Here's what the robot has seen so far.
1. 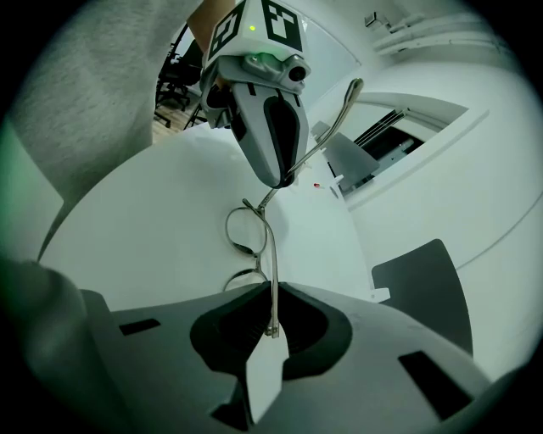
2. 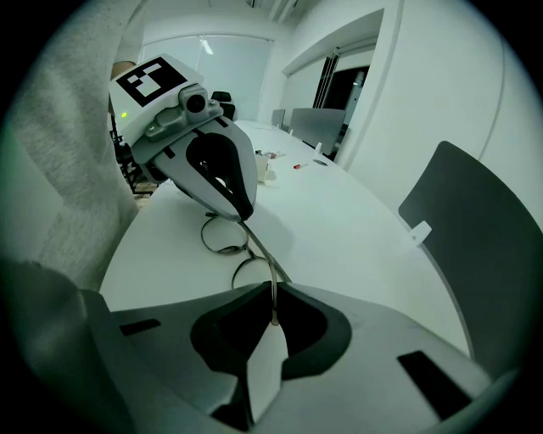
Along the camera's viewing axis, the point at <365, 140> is 479 mm out.
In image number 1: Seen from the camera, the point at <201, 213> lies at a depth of 127 mm.
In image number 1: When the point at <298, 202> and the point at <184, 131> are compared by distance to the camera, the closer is the point at <184, 131>.
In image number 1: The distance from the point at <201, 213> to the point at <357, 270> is 403 mm.
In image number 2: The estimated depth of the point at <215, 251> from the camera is 138 mm.
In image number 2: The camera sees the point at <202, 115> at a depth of 99 mm.
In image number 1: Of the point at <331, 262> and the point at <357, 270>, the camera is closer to the point at <331, 262>.
